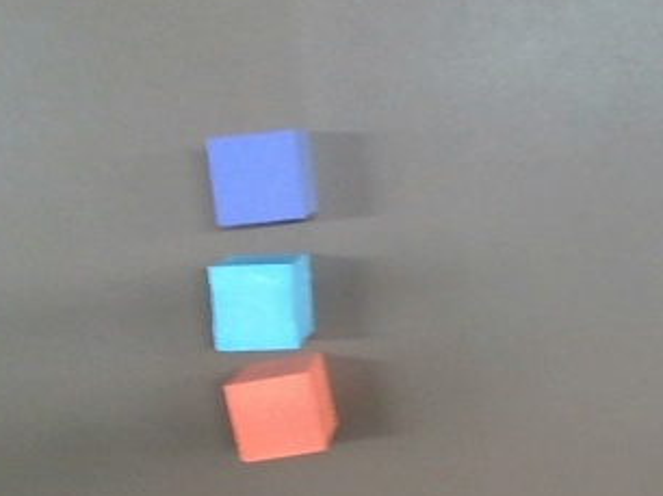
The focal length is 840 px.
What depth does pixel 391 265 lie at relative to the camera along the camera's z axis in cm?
64.1

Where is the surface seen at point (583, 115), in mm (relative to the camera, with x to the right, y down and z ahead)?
(184, -96, 602)

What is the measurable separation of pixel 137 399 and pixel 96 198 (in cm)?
16.3

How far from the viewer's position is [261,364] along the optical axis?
655 millimetres

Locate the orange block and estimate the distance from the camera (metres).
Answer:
(280, 406), 0.607 metres

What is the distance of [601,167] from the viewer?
605 millimetres

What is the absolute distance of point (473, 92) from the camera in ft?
2.01

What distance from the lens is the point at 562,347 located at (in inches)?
24.71

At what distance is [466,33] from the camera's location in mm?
608

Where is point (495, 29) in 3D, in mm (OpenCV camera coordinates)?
(118, -156, 604)

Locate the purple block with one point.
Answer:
[258, 178]

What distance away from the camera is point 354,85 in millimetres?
626

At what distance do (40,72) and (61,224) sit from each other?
0.371 feet

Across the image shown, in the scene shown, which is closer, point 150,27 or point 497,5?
point 497,5

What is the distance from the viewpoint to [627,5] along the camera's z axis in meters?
0.59

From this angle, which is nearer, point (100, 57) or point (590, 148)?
point (590, 148)

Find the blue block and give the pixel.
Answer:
(258,304)

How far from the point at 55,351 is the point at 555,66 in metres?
0.45

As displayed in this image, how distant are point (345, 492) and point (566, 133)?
332 millimetres
